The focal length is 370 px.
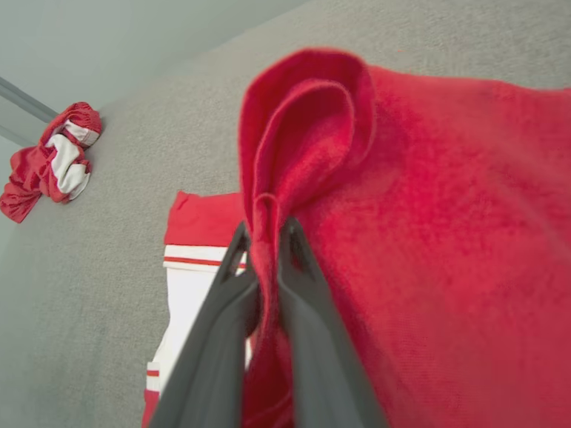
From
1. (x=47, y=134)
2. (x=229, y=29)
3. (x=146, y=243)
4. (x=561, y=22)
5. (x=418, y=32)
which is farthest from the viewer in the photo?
(x=229, y=29)

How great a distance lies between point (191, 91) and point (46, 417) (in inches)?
13.97

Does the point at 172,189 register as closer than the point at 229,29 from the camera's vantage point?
Yes

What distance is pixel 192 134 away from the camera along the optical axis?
14.16 inches

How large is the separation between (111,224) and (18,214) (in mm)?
278

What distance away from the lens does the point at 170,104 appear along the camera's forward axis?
420mm

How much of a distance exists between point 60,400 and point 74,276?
12.1 centimetres

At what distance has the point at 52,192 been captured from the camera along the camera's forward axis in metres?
0.44

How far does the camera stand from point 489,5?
241 millimetres

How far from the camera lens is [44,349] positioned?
0.35m

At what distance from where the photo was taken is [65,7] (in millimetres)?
648

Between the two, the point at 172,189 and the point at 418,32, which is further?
the point at 172,189

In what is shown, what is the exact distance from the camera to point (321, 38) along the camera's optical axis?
32.1cm

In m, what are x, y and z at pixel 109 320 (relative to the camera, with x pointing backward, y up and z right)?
(-0.310, -0.094, -0.154)

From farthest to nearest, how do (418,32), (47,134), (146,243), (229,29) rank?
1. (229,29)
2. (47,134)
3. (146,243)
4. (418,32)

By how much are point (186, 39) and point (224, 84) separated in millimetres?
435

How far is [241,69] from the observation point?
1.201ft

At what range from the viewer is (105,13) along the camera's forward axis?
663 millimetres

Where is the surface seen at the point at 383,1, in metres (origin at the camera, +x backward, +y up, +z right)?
(-0.301, 0.178, 0.082)

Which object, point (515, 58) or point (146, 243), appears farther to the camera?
point (146, 243)

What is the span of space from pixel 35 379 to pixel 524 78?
0.47 m

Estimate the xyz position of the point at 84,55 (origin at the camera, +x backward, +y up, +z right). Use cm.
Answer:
(-75.4, 35.2, -44.8)

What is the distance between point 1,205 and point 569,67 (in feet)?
2.25
